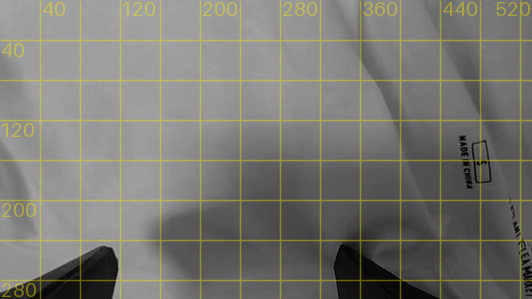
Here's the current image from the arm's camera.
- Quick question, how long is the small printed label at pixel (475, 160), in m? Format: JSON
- {"result_m": 0.013}
